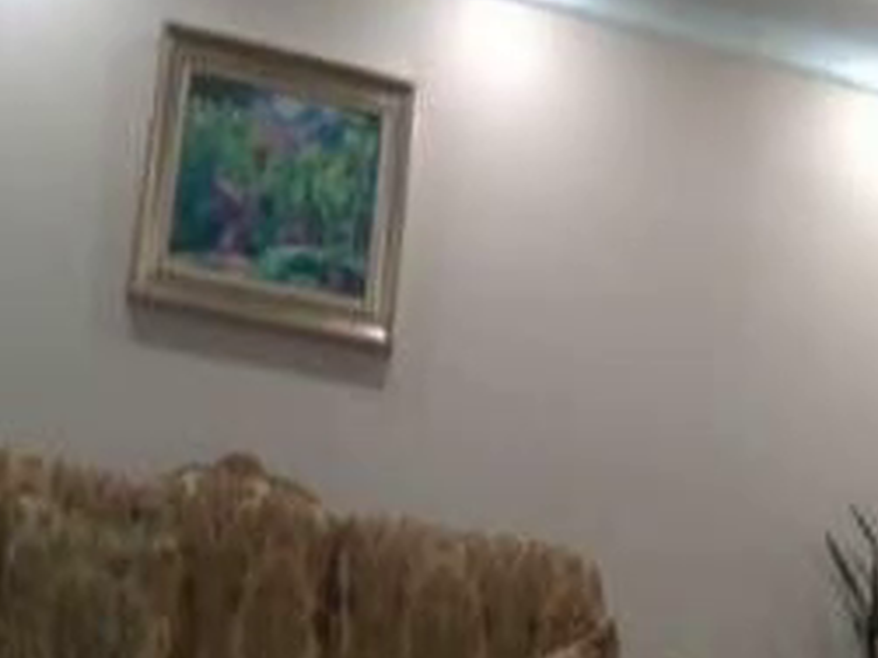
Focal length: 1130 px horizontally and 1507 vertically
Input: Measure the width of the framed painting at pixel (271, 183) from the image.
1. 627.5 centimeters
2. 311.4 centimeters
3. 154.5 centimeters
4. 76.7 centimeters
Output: 4.
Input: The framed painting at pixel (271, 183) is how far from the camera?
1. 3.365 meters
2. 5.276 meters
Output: 1.
